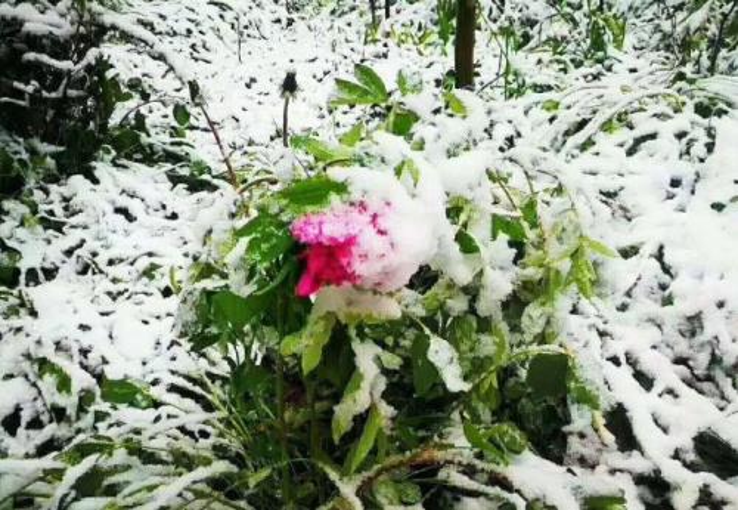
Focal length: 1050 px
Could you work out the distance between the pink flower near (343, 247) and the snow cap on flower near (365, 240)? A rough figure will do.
2 centimeters
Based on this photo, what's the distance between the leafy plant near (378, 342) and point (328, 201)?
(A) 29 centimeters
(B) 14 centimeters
(A) 29 centimeters
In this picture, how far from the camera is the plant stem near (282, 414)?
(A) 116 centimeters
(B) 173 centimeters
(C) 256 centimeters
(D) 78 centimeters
(A) 116 centimeters
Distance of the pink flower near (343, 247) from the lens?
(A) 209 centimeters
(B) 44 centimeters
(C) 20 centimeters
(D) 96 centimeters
(D) 96 centimeters
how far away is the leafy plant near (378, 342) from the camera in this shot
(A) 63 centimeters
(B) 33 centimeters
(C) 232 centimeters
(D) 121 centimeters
(D) 121 centimeters
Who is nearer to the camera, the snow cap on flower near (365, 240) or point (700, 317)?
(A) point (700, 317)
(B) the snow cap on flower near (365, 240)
(B) the snow cap on flower near (365, 240)
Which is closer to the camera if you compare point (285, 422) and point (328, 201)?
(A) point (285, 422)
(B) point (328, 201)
(B) point (328, 201)
